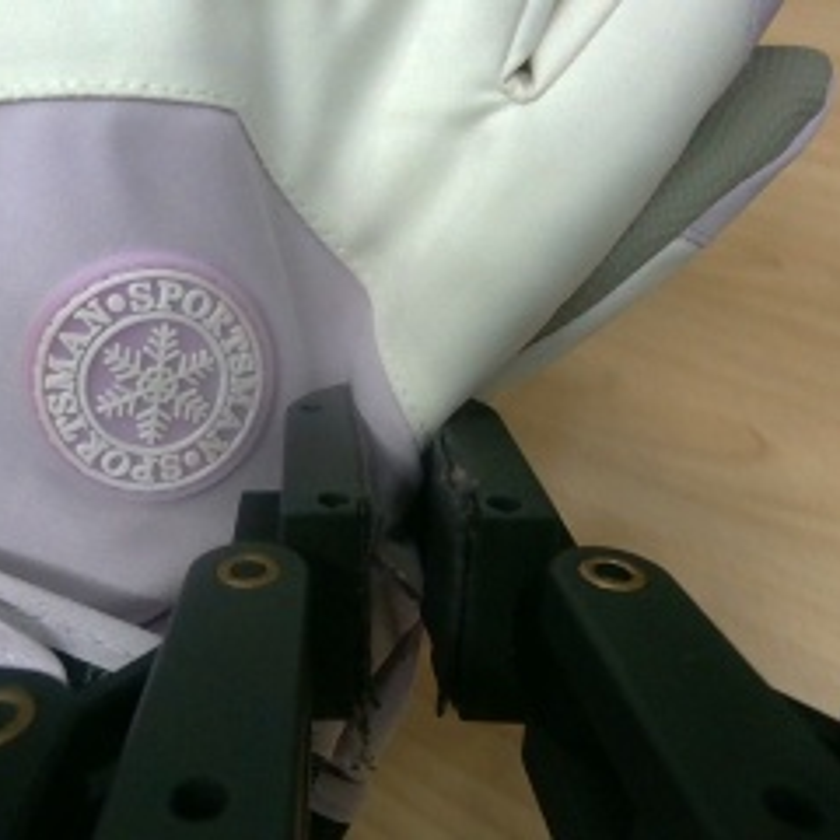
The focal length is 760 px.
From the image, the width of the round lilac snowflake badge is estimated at 1.1 inches.
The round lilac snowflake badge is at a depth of 3.5 inches.
